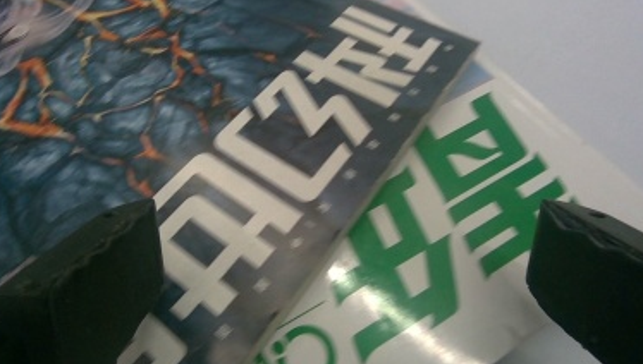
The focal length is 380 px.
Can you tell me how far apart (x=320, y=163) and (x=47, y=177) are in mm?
86

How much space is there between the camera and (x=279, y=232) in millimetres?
104

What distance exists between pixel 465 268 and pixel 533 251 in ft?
0.084

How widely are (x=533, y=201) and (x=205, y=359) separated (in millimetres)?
103

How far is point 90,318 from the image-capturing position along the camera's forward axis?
59 millimetres

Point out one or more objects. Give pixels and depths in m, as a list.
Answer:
- white magazine [446, 206]: 0.115 m

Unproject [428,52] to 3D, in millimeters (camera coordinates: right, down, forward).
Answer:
(39, -48, 139)

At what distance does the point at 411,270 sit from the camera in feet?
0.344

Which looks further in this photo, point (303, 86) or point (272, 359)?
point (303, 86)

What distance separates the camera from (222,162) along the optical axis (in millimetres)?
116

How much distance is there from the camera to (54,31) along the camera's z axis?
0.491 ft

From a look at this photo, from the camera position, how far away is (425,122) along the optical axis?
0.422 feet

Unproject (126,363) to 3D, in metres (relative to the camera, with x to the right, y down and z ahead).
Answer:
(-0.046, 0.043, 0.086)

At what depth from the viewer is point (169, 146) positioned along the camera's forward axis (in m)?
0.119

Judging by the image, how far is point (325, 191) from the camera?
110mm

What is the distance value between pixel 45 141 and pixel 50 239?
0.038 metres

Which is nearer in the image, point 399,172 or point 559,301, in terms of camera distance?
point 559,301

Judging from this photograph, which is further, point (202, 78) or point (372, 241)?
point (202, 78)
